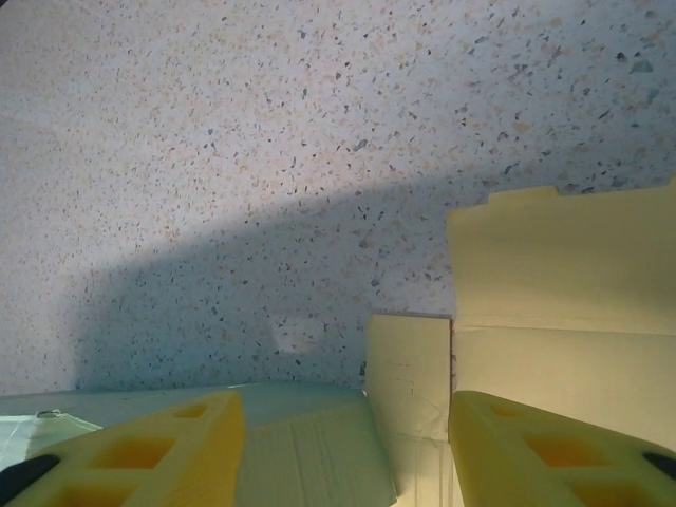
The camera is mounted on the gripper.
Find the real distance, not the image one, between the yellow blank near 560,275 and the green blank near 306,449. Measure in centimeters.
Estimated: 9.8 centimeters.

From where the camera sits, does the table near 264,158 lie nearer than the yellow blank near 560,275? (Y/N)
N

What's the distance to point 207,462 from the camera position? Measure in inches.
Point 207,462 sits about 2.8 inches away.

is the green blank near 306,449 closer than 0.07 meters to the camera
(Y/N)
N

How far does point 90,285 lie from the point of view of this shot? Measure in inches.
The depth is 12.3 inches.

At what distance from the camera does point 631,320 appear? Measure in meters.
Its depth is about 0.118 meters.

